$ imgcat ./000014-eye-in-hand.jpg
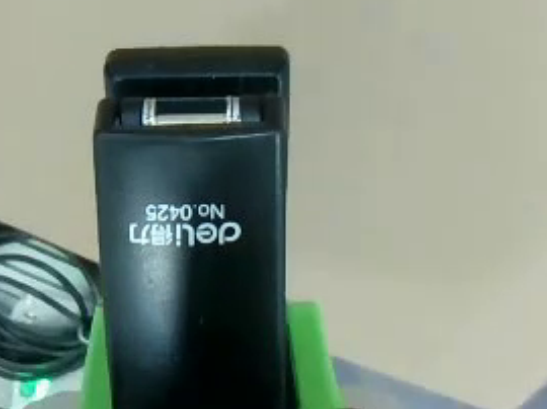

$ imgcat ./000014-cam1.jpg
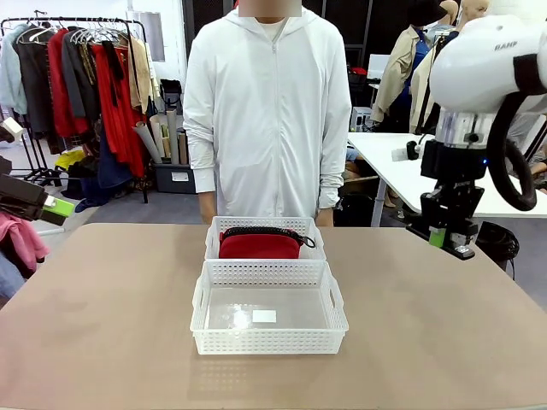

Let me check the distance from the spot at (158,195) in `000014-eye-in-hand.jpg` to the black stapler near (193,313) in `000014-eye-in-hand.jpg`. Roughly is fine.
Approximately 18 millimeters
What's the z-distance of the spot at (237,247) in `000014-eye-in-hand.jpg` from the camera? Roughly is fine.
Approximately 100 millimeters
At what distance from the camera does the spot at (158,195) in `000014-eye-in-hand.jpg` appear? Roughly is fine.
Approximately 97 millimeters
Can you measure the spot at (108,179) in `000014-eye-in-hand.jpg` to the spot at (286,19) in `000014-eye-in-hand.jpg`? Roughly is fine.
Approximately 265 millimeters
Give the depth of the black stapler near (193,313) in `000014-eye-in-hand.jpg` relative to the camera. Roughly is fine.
Approximately 102 millimeters
